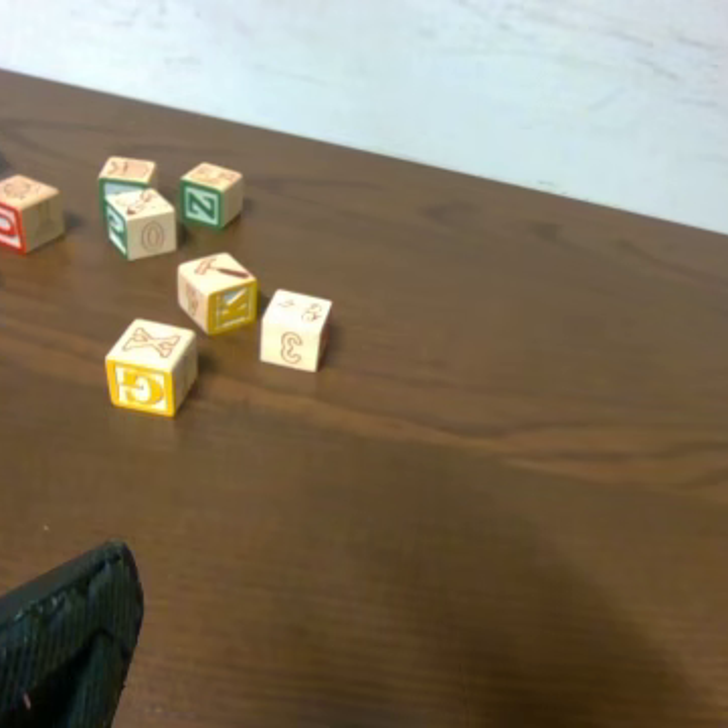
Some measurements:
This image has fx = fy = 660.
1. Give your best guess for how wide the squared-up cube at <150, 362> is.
Roughly 40 millimeters
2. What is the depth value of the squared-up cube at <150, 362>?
Roughly 291 millimeters
